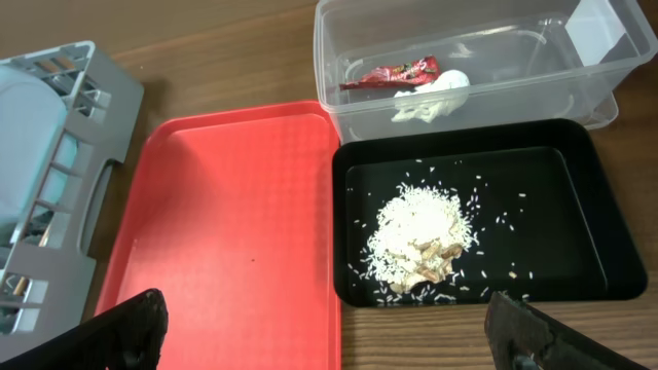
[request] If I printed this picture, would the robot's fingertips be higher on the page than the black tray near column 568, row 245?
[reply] No.
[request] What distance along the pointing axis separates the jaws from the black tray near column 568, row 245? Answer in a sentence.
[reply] For the fingertips to be even with the black tray, the arm must advance 20.8 cm.
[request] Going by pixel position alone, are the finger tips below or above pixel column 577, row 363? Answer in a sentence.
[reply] In the photo, the finger tips are above pixel column 577, row 363.
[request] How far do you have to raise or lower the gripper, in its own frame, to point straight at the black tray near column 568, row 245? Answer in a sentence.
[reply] The gripper's vertical error to the black tray near column 568, row 245, expressed in its own frame, is 12.3 cm down.
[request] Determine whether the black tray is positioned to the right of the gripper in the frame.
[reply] Yes
